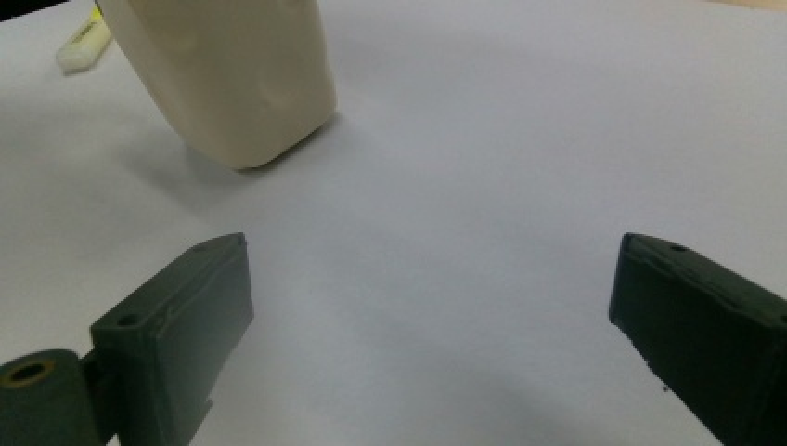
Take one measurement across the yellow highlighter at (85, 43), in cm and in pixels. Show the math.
True size: about 2.9 cm
Endpoints: (73, 34), (101, 55)
Apparent size = sqrt((101 - 73)^2 + (55 - 34)^2) = 35 px
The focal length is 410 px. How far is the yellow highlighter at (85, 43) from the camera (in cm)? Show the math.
Depth = focal length * true size / apparent size = 410 * 2.9 / 35 = 34.0 cm
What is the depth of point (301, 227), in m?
0.189
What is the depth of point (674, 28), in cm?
27.6
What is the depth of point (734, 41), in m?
0.257
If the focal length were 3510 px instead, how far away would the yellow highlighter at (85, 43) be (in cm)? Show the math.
Depth = focal length * true size / apparent size = 3510 * 2.9 / 35 = 290.8 cm
